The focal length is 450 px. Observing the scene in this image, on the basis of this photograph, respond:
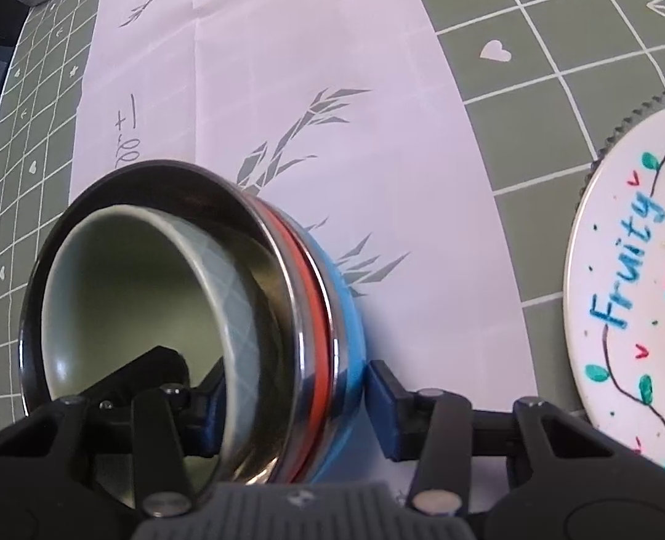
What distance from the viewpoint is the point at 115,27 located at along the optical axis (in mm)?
361

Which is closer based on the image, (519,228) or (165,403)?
(165,403)

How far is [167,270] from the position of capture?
0.158 metres

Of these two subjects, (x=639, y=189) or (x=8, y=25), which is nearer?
(x=639, y=189)

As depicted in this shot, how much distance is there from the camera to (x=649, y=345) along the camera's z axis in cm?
13.0

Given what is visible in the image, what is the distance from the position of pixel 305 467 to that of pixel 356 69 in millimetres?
195

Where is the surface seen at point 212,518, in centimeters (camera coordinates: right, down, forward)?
(-1.5, 3.2, 5.2)

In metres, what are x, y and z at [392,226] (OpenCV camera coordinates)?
(0.027, -0.019, 0.205)

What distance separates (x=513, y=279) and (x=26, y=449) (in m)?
0.173

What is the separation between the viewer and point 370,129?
0.219 meters

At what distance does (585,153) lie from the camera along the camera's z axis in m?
0.172

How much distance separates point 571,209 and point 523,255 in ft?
0.094

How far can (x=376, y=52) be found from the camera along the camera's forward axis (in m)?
0.226

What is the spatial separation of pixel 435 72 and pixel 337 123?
0.186 feet

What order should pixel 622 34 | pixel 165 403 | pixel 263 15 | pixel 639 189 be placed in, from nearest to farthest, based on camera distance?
pixel 165 403, pixel 639 189, pixel 622 34, pixel 263 15

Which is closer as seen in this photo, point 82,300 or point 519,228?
point 82,300

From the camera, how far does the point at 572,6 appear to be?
0.600ft

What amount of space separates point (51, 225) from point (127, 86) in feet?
0.437

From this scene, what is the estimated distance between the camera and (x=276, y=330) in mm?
120

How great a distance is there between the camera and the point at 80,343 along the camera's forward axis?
5.79 inches

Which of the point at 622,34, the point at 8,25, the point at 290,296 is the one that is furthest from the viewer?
the point at 8,25

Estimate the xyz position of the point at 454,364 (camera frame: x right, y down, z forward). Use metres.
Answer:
(0.050, 0.039, 0.182)

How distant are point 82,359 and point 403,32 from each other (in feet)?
0.714
